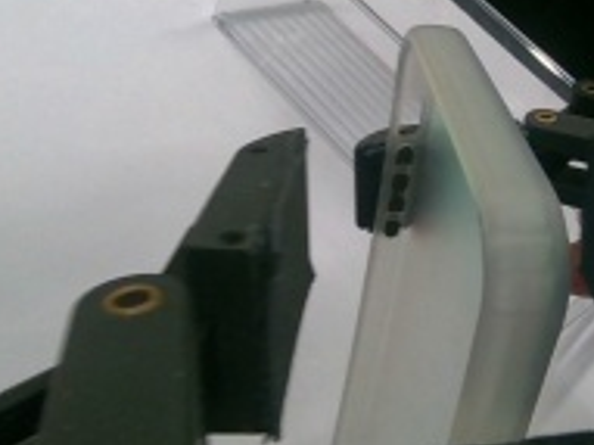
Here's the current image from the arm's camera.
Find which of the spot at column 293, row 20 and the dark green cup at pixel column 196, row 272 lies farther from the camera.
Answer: I can't spot any dark green cup.
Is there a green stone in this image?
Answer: no
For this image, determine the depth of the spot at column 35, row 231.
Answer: Approximately 25.6 cm.
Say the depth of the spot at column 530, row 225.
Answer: Roughly 8.9 cm from the viewpoint.
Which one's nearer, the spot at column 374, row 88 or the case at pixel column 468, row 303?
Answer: The case at pixel column 468, row 303 is the nearer one.
